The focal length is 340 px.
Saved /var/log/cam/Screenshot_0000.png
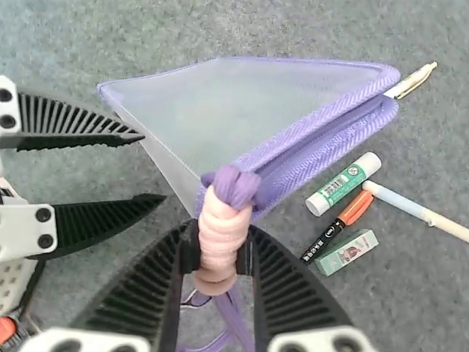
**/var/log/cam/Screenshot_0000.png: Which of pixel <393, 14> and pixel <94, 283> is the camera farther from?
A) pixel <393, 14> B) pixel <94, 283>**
A)

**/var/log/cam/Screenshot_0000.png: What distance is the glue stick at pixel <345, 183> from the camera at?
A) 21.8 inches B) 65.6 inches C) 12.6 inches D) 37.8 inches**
C)

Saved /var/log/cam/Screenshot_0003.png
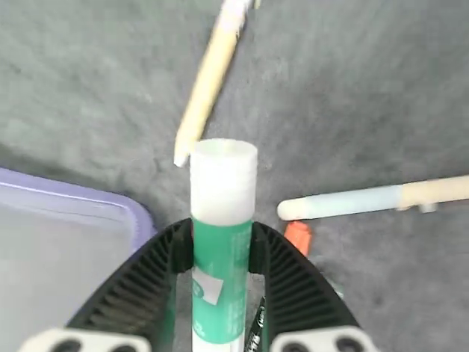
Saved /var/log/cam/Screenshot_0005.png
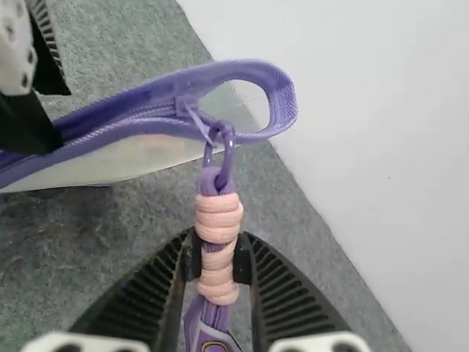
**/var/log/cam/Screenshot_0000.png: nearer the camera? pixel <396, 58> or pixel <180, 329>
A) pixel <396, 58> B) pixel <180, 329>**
B)

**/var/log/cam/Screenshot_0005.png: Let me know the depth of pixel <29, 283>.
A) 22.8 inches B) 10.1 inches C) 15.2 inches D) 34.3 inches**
B)

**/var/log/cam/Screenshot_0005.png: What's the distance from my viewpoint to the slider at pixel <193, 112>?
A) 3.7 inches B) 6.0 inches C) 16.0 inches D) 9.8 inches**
B)

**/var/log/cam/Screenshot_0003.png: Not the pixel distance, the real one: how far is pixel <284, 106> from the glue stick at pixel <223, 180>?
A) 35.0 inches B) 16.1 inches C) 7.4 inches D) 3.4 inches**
D)

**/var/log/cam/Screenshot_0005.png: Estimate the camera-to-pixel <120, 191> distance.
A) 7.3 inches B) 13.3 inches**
B)

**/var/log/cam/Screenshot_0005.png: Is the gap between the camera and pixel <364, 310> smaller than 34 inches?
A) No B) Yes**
B)

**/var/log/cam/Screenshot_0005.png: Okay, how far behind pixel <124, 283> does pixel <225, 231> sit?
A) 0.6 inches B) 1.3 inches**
B)

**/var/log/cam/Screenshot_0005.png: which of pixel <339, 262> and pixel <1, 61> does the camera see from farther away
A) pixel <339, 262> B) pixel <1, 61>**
A)

